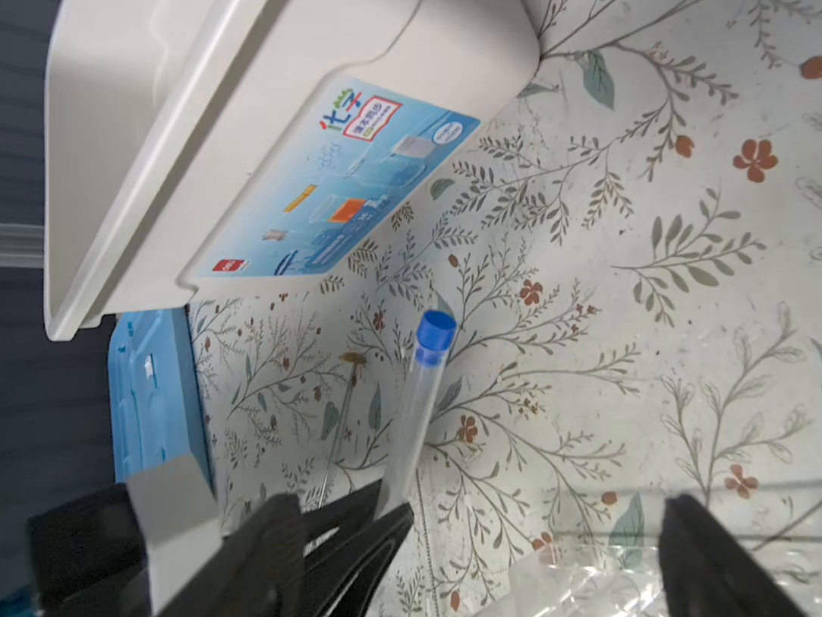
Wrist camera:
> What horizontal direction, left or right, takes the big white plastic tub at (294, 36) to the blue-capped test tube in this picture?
right
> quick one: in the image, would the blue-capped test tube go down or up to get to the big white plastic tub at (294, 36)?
up
